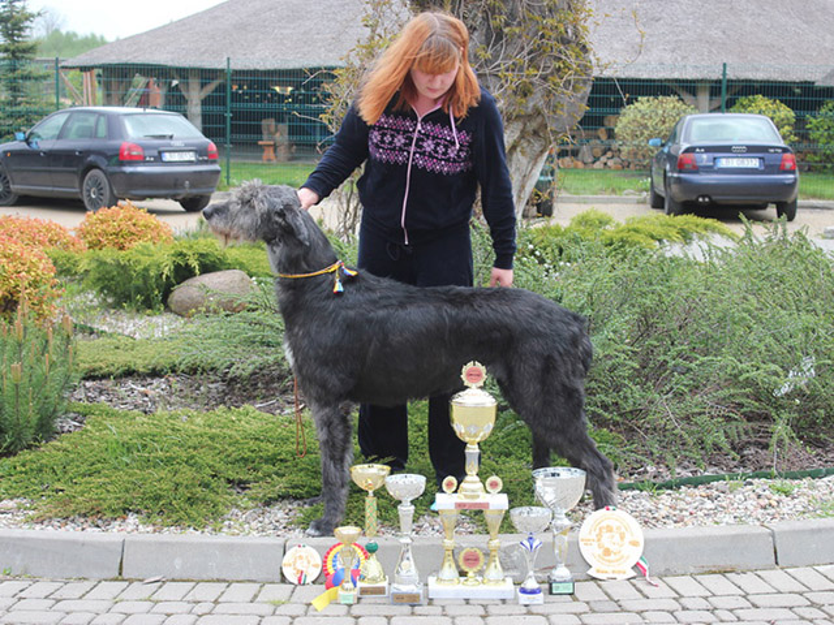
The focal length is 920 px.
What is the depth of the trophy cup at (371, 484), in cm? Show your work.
Edges: (370, 463), (370, 539)
Real size ≈ 33.5 cm
Size in the image = 539 - 463 = 76 px
Distance = focal length × real size / size in the image = 920 × 33.5 / 76 = 405.5 cm
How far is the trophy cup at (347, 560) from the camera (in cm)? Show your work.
Edges: (347, 526), (347, 604)
Real size ≈ 32.8 cm
Size in the image = 604 - 526 = 78 px
Distance = focal length × real size / size in the image = 920 × 32.8 / 78 = 386.9 cm
